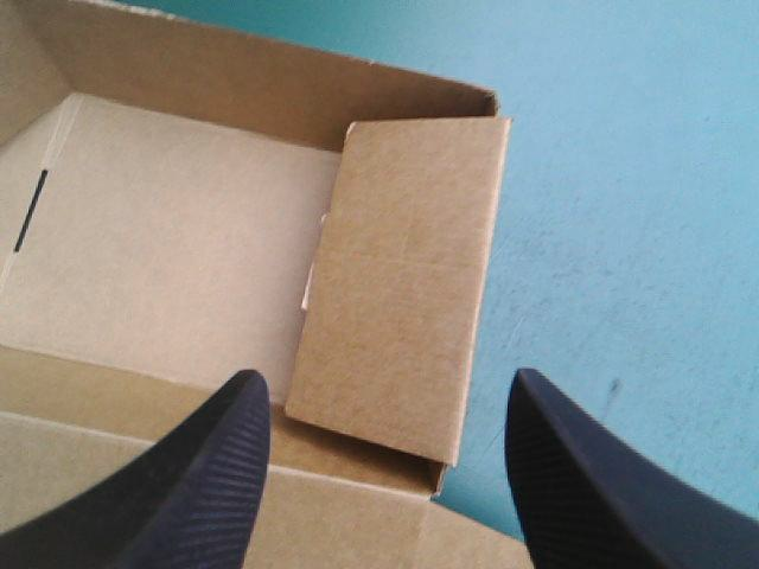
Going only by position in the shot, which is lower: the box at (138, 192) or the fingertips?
The fingertips

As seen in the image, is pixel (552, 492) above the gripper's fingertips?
No

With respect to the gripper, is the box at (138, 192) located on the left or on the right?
Left

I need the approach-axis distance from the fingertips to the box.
0.270 meters

